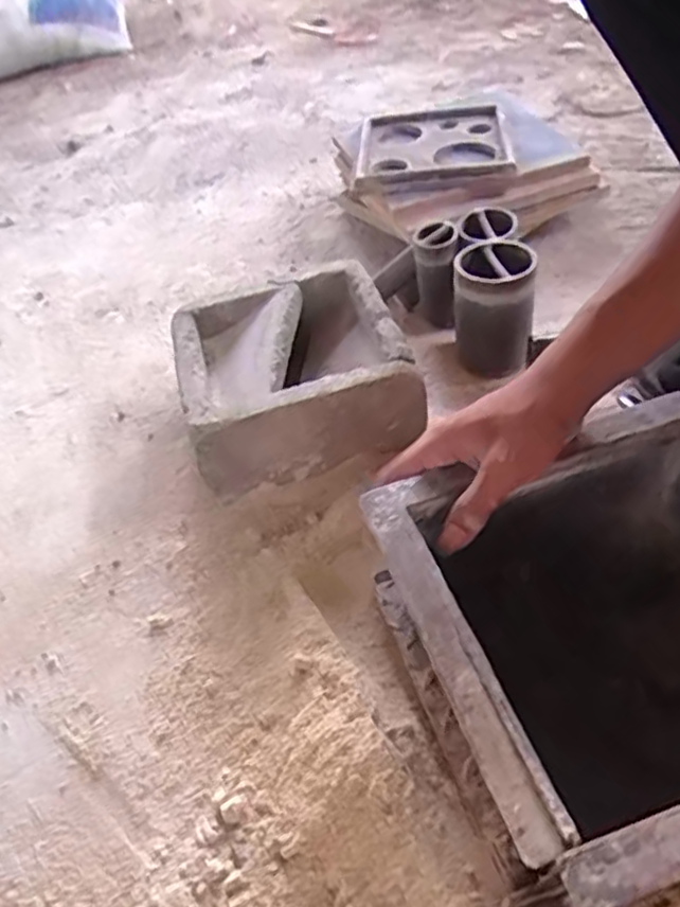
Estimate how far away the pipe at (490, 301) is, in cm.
67.8
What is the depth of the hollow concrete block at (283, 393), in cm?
65.2
